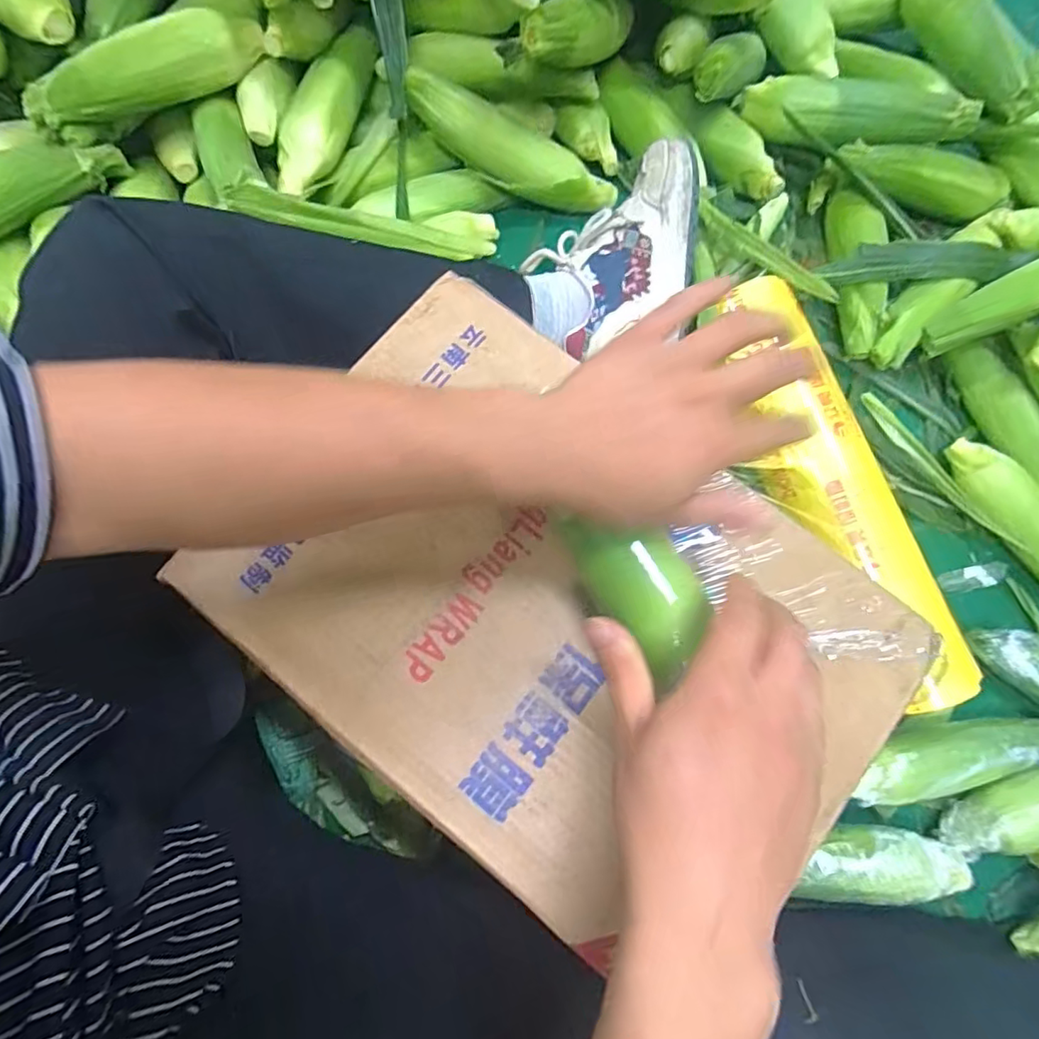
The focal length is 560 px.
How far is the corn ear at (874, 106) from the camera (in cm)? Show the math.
Edges: (737, 106), (979, 122)
Real size ~ 25.5 cm
Size in the image = sqrt((979 - 737)**2 + (122 - 106)**2) = 243 px
Distance from the camera = focal length * real size / size in the image = 560 * 25.5 / 243 = 58.8 cm
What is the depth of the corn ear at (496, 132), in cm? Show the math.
Edges: (406, 77), (613, 203)
Real size ~ 26.0 cm
Size in the image = sqrt((613 - 406)**2 + (203 - 77)**2) = 242 px
Distance from the camera = focal length * real size / size in the image = 560 * 26.0 / 242 = 60.2 cm
